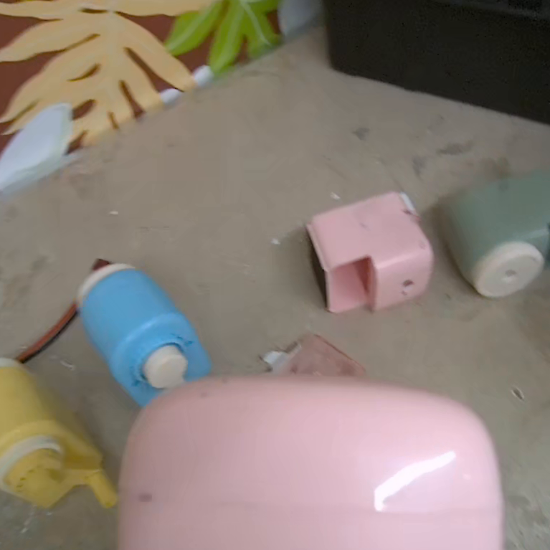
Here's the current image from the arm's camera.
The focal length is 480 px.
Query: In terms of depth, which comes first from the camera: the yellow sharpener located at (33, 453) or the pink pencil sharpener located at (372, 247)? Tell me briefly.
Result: The yellow sharpener, it seems.
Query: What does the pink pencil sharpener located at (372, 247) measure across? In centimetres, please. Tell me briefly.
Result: About 7.7 cm, judging by the image.
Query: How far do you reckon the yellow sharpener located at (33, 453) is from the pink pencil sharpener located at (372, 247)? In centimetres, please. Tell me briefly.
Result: 24.1 cm
